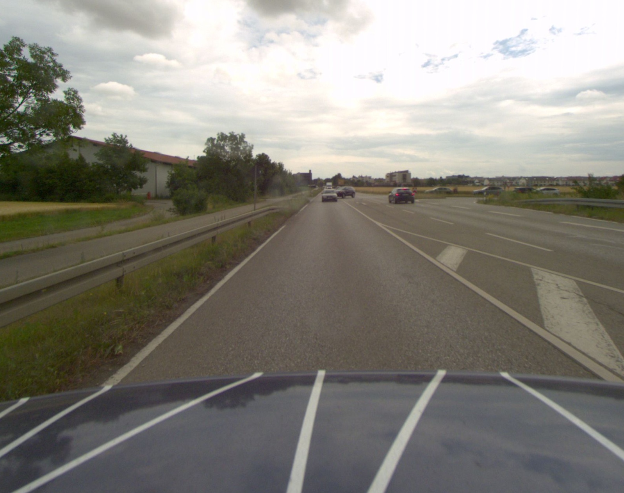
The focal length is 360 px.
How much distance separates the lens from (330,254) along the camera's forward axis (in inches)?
360

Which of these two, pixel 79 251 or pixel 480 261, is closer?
pixel 480 261

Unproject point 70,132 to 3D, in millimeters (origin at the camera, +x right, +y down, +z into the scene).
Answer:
(-7065, -3357, 10209)

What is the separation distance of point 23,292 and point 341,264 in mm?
5955

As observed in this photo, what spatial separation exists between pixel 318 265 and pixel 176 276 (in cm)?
296

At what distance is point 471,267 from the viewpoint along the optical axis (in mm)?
7068

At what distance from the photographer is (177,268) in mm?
6802

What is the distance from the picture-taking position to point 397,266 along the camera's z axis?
752 centimetres

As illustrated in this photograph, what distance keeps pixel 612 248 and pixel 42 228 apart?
81.2 ft

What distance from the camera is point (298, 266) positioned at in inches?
310

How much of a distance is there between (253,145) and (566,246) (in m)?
38.8

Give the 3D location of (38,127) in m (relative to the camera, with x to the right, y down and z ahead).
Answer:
(-6.98, -3.06, 8.92)

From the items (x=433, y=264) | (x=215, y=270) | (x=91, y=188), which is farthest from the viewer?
(x=91, y=188)

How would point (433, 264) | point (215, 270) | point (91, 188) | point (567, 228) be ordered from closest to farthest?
1. point (215, 270)
2. point (433, 264)
3. point (567, 228)
4. point (91, 188)

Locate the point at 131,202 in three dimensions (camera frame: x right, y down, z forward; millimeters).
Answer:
(-20651, -5251, 41092)

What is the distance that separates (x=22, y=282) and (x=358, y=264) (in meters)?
6.89

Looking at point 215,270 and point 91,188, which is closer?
point 215,270

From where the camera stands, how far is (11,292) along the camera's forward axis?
6283mm

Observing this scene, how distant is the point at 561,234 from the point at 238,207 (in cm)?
2697

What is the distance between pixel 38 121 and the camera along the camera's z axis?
895 cm

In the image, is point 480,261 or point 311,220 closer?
point 480,261

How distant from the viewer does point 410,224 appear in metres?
14.9

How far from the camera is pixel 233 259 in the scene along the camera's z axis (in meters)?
8.22
